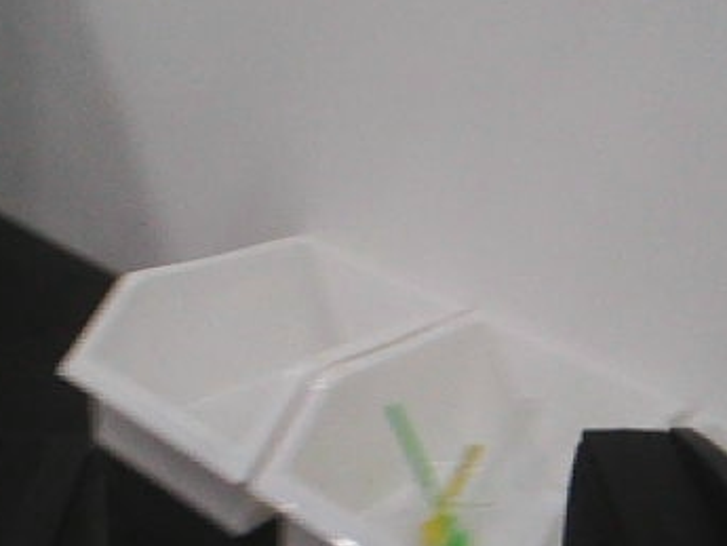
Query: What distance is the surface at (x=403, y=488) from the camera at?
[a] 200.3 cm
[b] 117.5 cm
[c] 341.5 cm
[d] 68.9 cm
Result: d
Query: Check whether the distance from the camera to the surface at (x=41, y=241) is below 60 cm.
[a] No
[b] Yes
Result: a
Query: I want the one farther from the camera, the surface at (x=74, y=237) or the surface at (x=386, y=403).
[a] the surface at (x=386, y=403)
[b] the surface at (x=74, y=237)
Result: b
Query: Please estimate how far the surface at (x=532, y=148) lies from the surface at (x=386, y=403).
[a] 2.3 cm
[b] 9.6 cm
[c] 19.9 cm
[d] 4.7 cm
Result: c
